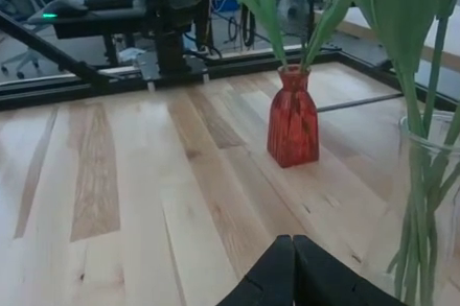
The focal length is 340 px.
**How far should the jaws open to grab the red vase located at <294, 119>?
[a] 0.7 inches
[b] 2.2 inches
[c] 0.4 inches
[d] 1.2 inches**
[b] 2.2 inches

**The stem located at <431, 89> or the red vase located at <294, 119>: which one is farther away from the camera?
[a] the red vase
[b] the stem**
[a] the red vase

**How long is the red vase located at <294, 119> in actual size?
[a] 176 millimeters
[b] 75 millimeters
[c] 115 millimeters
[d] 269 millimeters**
[c] 115 millimeters

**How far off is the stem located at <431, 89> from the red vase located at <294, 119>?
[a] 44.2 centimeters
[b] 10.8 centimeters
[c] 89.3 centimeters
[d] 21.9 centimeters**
[d] 21.9 centimeters

